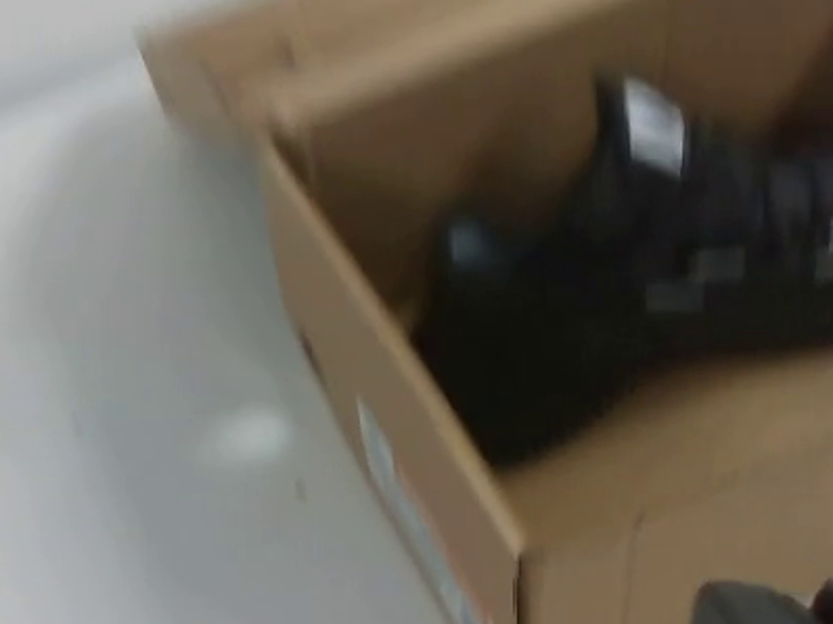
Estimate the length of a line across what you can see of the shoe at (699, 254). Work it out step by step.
True span: about 12.2 cm
Opposite edges: (634, 80), (736, 352)
Span in the image = sqrt((736 - 634)^2 + (352 - 80)^2) = 290 px
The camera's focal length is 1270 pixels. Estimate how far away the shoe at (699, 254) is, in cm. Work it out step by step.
Depth = focal length * true span / span in the image = 1270 * 12.2 / 290 = 53.4 cm
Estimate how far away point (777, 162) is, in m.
0.52
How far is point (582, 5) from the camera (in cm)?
50.4
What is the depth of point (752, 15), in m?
0.54
